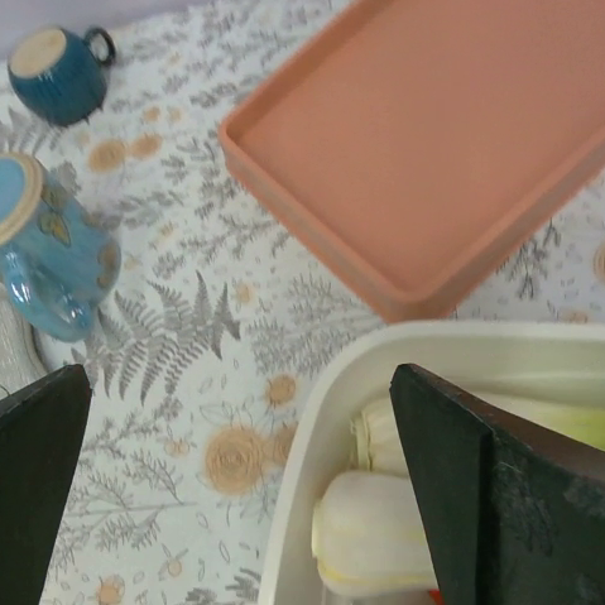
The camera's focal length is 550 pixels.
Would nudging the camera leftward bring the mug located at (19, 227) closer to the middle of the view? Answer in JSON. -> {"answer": "yes"}
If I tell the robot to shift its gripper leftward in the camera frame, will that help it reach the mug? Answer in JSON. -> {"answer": "yes"}
